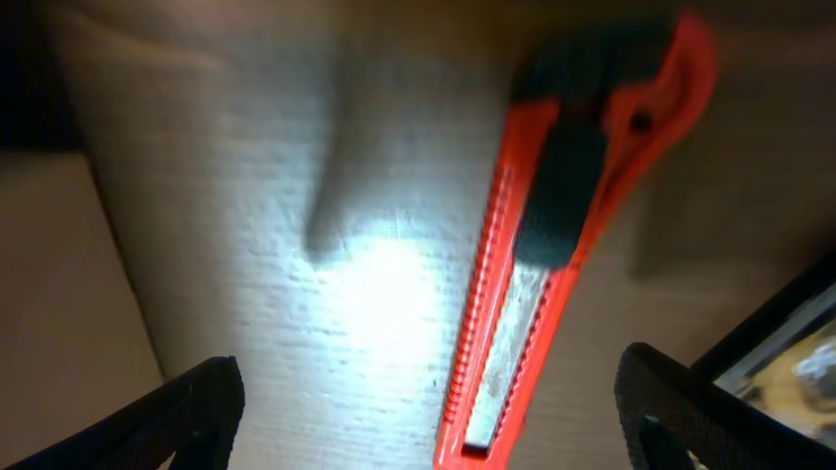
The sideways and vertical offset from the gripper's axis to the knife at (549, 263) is 0.032 m right and 0.023 m up.
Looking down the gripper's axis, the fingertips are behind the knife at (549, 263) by 0.017 m.
